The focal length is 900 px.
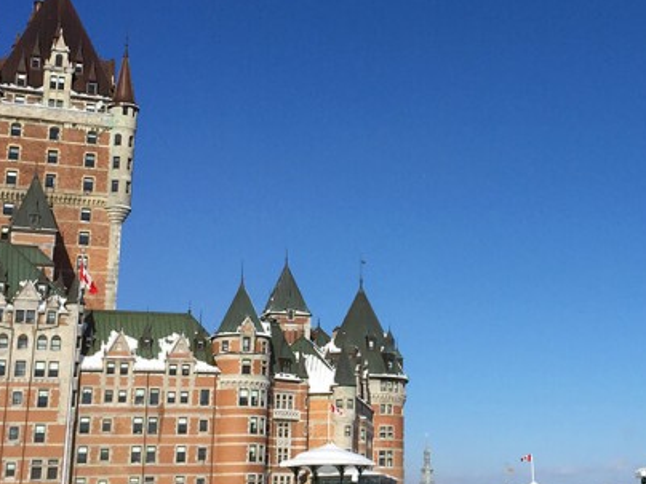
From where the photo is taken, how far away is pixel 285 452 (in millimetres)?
78935

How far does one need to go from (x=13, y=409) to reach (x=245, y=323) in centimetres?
1983

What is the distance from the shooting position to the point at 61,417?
225ft

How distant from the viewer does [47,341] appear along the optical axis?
69093 millimetres

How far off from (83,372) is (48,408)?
4.53 meters

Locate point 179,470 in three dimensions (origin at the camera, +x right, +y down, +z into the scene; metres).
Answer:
(-11.60, 18.56, 72.71)

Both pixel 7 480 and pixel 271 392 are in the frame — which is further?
pixel 271 392

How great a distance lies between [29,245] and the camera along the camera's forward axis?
7684 centimetres

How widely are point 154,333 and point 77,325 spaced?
8818 mm

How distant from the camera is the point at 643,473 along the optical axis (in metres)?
47.0

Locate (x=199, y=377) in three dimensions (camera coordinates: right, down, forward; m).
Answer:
(-10.36, 11.39, 75.15)

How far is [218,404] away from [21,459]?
16.2 meters

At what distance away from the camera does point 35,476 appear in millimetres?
67085

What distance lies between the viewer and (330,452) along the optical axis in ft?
184

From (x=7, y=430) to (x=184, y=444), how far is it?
14052 mm

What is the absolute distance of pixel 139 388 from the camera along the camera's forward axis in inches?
2874

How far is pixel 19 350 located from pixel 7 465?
849 cm

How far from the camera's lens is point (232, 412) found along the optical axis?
74.8 m

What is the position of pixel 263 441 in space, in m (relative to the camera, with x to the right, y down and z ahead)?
(-5.04, 16.84, 75.43)

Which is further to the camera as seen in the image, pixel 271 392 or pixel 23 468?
pixel 271 392
